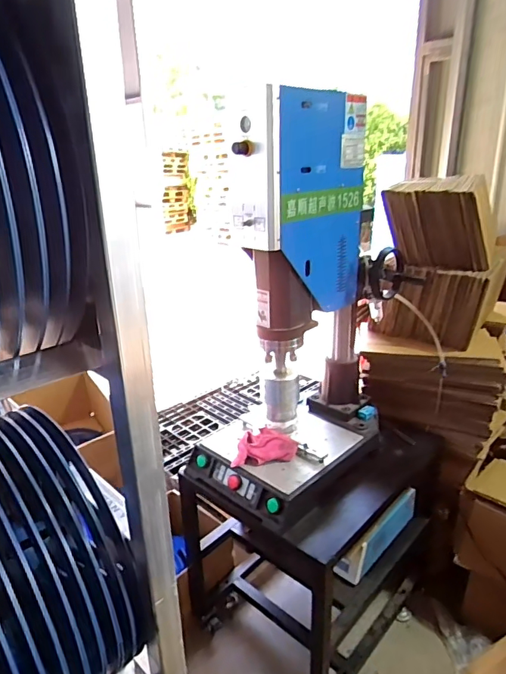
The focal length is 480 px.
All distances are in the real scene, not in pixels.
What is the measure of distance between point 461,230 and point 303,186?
56.9 centimetres

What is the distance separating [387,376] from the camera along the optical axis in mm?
1484

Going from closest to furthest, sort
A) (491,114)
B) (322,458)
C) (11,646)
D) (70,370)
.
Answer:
(70,370) → (11,646) → (322,458) → (491,114)

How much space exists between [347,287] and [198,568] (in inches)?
39.82

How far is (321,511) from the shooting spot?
3.969 feet

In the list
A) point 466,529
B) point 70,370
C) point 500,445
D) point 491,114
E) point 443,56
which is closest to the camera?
point 70,370

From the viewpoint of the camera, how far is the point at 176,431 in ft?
7.983

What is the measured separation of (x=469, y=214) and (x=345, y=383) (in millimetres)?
612

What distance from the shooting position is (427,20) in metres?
2.316

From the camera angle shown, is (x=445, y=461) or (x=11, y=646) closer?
(x=11, y=646)

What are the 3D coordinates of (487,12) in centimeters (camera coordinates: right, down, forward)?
(96.4, -133.2, 195.0)

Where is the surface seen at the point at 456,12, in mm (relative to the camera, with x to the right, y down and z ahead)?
(892, -1422, 2079)

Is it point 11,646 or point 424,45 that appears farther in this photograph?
point 424,45

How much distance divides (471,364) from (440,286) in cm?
24.1

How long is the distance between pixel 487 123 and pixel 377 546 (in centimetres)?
178.7

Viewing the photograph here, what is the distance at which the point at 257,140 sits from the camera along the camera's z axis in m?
1.028

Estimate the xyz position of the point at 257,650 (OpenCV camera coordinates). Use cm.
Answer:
(1.3, 98.2, 148.8)

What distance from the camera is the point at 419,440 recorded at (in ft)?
4.858

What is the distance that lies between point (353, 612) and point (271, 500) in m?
0.406

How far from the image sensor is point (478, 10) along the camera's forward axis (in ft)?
6.489

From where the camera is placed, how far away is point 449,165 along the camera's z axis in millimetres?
2233

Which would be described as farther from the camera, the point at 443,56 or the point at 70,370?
the point at 443,56

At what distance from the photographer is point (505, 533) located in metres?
1.369
